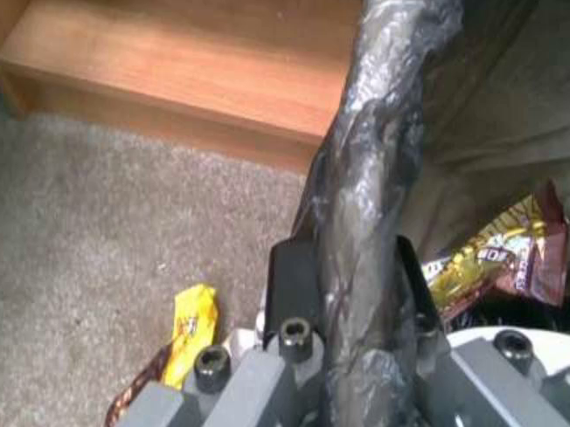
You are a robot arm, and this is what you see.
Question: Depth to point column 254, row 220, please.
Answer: Roughly 45.0 centimetres.

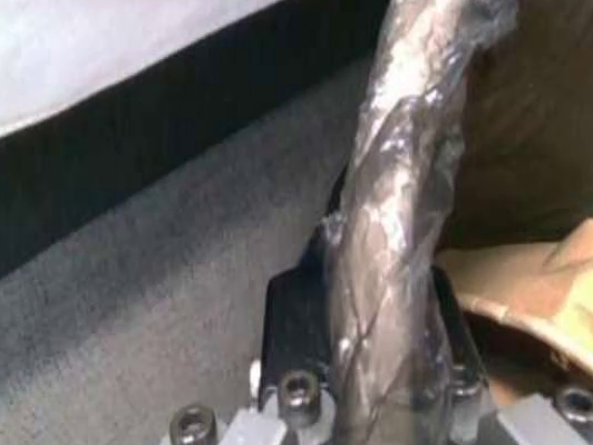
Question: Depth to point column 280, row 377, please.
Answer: Roughly 10.6 centimetres.

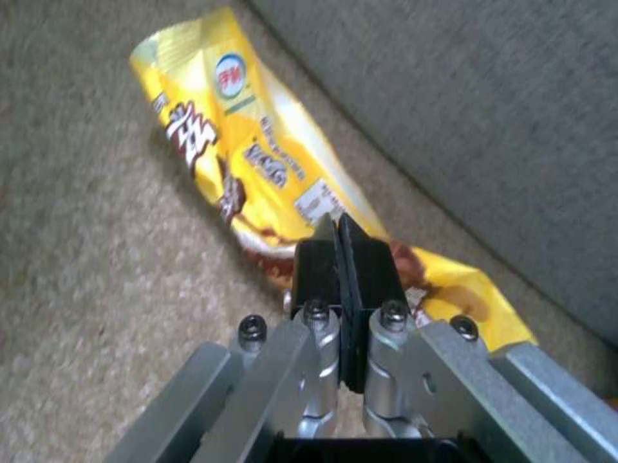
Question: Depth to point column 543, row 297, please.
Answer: Roughly 19.4 centimetres.

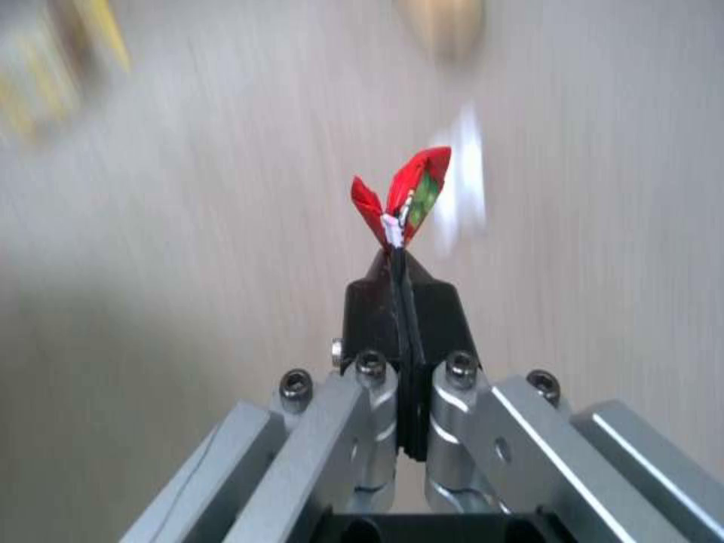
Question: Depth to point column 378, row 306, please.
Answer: Roughly 12.1 centimetres.

